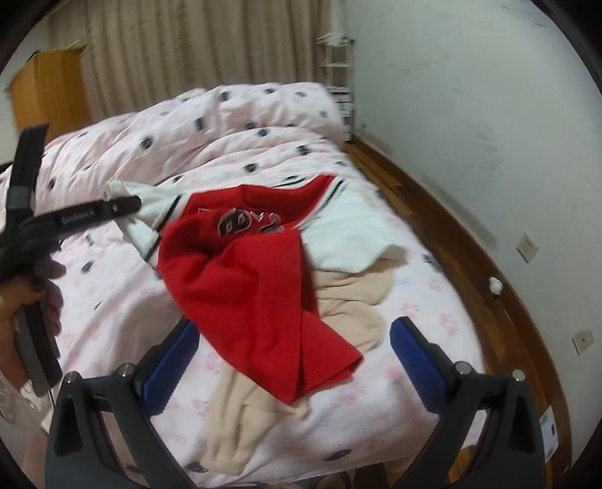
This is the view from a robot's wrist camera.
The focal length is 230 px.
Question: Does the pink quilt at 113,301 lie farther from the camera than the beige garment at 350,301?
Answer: Yes

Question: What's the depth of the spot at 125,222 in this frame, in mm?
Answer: 201

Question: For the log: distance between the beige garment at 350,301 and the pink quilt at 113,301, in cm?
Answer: 33.1

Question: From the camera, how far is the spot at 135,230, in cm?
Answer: 20.5

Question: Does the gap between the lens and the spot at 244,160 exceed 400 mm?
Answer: Yes

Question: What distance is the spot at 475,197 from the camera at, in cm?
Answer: 78.1

